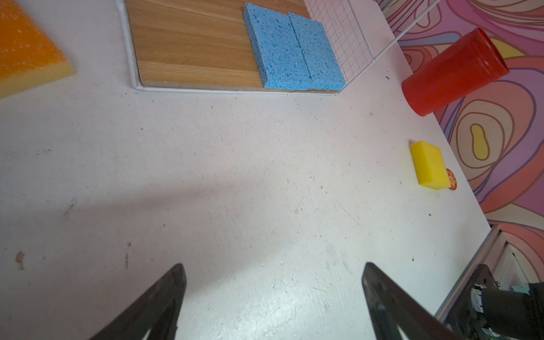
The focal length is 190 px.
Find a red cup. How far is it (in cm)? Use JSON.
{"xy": [469, 65], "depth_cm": 38.5}
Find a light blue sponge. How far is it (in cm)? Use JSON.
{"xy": [274, 43], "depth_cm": 26.4}
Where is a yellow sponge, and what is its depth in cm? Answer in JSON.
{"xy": [429, 165], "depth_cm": 37.5}
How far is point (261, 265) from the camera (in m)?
0.190
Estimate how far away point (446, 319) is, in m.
0.291
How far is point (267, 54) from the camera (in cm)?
24.9
